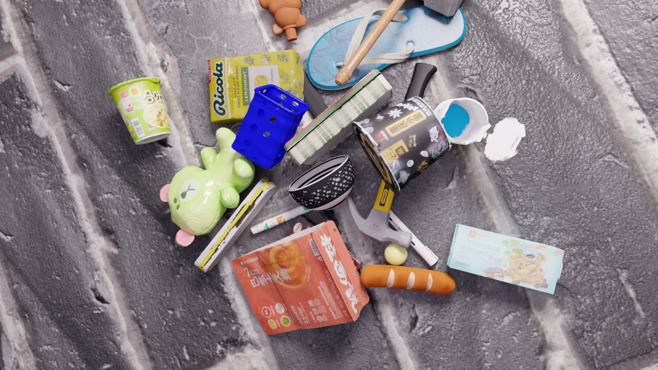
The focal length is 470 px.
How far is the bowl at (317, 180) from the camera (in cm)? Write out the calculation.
Edges: (291, 196), (352, 165)
True size ≈ 12.1 cm
Apparent size = √((352 - 291)² + (196 - 165)²) = 68 px
Depth = focal length × true size / apparent size = 470 × 12.1 / 68 = 83.6 cm
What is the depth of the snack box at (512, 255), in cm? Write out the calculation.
Edges: (450, 244), (561, 272)
True size ≈ 19.2 cm
Apparent size = √((561 - 450)² + (272 - 244)²) = 114 px
Depth = focal length × true size / apparent size = 470 × 19.2 / 114 = 79.2 cm
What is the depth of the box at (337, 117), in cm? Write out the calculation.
Edges: (293, 159), (387, 80)
True size ≈ 21.3 cm
Apparent size = √((387 - 293)² + (159 - 80)²) = 123 px
Depth = focal length × true size / apparent size = 470 × 21.3 / 123 = 81.4 cm
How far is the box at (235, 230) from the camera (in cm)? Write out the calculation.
Edges: (271, 181), (200, 270)
True size ≈ 21.1 cm
Apparent size = √((271 - 200)² + (270 - 181)²) = 114 px
Depth = focal length × true size / apparent size = 470 × 21.1 / 114 = 87.0 cm
